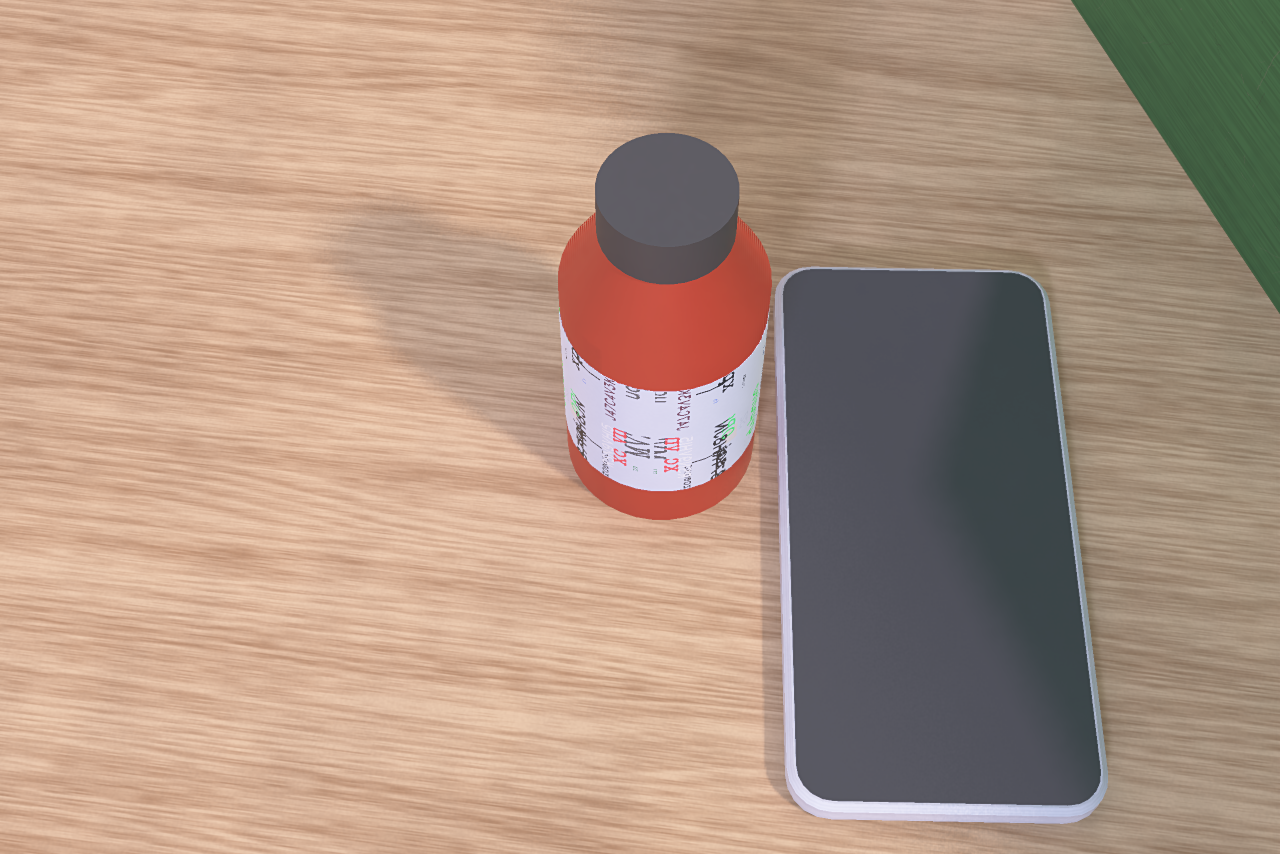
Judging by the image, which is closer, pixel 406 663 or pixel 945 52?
pixel 406 663

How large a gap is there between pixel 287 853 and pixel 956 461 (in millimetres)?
185

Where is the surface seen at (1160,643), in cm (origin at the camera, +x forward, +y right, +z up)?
(41.8, 12.5, -5.2)

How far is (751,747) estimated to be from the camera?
404 millimetres

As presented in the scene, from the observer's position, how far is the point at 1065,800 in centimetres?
38.9

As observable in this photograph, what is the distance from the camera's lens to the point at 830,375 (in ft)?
1.47

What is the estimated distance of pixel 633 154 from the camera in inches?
14.36

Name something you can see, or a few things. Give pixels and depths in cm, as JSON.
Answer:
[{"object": "phone", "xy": [930, 552], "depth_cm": 42.1}]

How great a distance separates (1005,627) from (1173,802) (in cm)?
5.4

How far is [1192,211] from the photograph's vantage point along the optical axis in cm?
48.5

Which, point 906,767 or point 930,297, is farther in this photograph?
point 930,297

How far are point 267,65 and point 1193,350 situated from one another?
0.28 meters

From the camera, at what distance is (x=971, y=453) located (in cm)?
43.5

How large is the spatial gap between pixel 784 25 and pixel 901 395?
138 mm

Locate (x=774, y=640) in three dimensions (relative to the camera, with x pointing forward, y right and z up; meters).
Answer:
(0.418, 0.032, -0.051)

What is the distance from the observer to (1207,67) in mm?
466

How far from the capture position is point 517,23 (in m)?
0.52

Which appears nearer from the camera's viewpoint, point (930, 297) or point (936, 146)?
point (930, 297)
